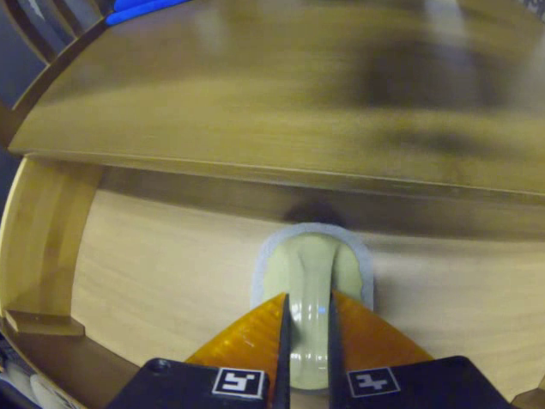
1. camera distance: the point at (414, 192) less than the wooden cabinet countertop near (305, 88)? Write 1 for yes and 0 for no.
1
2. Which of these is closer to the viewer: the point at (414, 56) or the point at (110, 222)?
the point at (414, 56)
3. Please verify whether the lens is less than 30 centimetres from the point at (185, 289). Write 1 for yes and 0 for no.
1
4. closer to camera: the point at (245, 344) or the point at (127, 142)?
the point at (245, 344)
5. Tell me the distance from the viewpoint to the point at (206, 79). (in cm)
12.1 centimetres
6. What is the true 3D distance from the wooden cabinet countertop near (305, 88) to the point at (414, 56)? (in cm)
5.9 centimetres
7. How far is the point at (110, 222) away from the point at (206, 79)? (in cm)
20.7 centimetres
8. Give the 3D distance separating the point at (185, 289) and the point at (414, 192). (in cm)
19.0 centimetres
